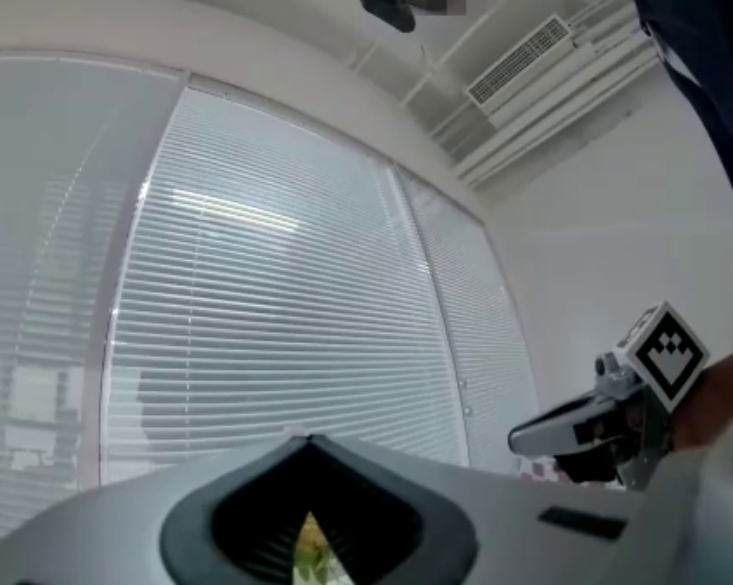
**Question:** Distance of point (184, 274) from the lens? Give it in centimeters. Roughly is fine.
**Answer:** 44 centimeters

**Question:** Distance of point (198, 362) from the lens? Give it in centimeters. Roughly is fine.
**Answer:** 40 centimeters

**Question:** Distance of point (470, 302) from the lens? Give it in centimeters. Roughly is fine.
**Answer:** 128 centimeters

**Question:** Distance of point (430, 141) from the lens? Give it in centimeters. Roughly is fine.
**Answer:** 197 centimeters

